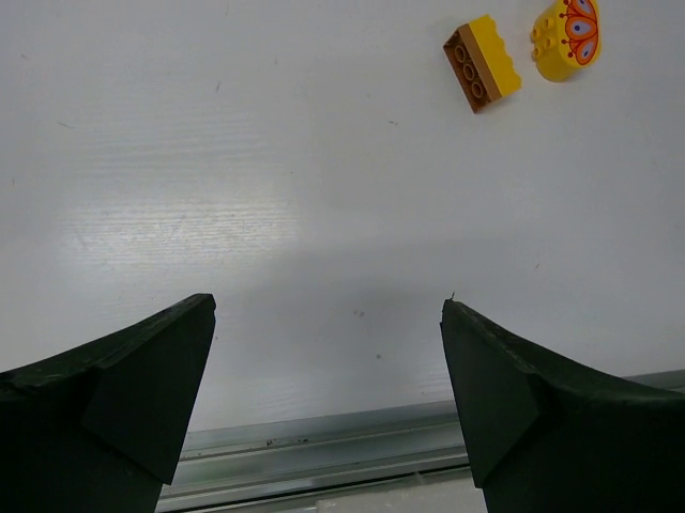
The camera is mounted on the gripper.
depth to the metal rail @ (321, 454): 0.35 m
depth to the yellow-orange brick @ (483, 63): 0.33 m
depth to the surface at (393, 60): 0.35 m
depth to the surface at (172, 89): 0.32 m
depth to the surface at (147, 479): 0.10 m
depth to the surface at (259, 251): 0.34 m
